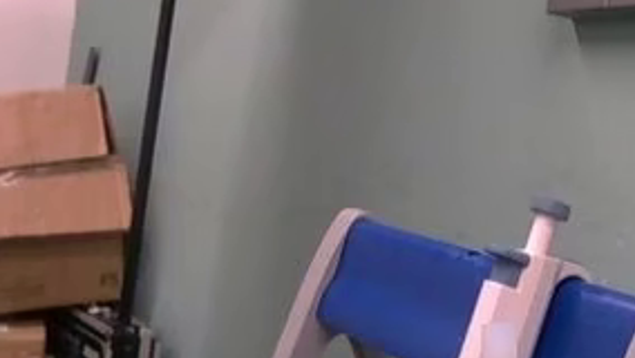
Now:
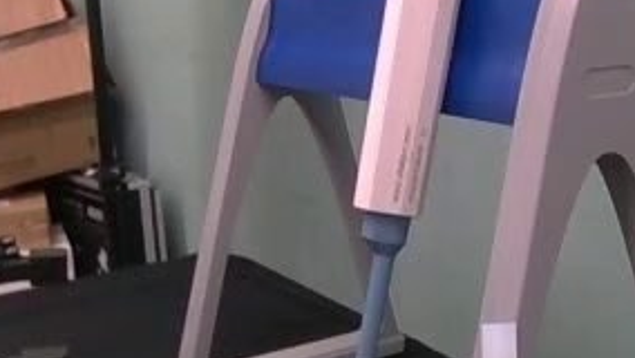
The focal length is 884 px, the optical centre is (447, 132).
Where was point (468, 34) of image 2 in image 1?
[549, 347]
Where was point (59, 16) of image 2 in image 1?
[100, 152]
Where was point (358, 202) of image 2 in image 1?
out of view
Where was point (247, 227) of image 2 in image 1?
out of view
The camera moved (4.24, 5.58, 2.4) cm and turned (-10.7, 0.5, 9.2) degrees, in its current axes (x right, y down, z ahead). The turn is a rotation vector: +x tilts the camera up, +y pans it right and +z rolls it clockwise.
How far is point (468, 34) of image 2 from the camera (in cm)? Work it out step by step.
Match in image 1: (549, 347)
Lens distortion: small
Corrected for the turn = (549, 347) rotated by (10.7, -0.5, -9.2) degrees = (558, 161)
Shift in y = 161 - 34 = 127 px
Pixels from centre = 161 - 132 = 29 px
Depth = (focal length × move down - pixels from centre × move ahead) / shift = (884 × 5.58 - 29 × 2.4) / 127 = (4932.72 - 69.6) / 127 = 4863.12 / 127 = 38.3 cm
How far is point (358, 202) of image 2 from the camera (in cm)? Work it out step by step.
Match in image 1: out of view, so can't triangulate
Depth by eye ≈ 37.7 cm
